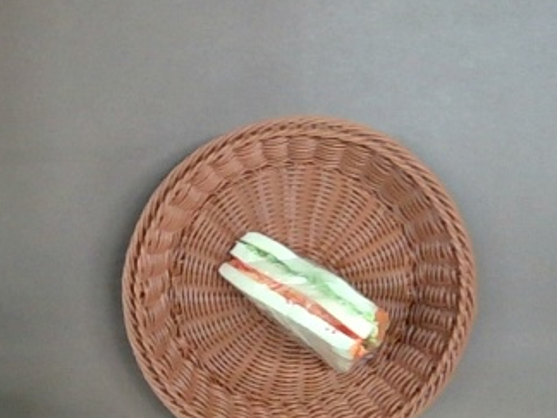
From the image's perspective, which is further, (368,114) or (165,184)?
(368,114)

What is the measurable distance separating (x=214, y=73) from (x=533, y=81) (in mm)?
278

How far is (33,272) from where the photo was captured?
58.0cm

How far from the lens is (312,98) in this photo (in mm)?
602

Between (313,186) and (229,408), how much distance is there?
20.9 cm

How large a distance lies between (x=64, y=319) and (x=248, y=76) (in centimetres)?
27.3

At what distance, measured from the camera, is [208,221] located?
0.585m

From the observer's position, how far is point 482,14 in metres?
0.617

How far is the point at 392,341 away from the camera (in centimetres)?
61.5

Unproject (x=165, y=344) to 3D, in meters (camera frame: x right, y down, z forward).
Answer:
(-0.099, 0.119, 0.570)

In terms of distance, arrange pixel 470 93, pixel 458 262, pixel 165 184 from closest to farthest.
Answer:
1. pixel 165 184
2. pixel 458 262
3. pixel 470 93

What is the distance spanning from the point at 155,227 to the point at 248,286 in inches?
3.57

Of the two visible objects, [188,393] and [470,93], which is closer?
[188,393]

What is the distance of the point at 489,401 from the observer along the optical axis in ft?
2.126

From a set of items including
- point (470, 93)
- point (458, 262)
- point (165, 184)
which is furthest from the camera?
point (470, 93)

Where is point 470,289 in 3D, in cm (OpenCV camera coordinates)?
(15.6, 6.8, 57.7)

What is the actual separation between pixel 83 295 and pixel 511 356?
40.0 cm

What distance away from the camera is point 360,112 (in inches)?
23.98

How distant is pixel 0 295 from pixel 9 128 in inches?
5.96

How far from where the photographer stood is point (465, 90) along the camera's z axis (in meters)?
0.620

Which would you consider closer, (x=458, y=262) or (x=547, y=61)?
(x=458, y=262)

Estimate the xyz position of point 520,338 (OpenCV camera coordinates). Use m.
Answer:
(0.220, 0.121, 0.647)

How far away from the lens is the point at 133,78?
1.902 feet
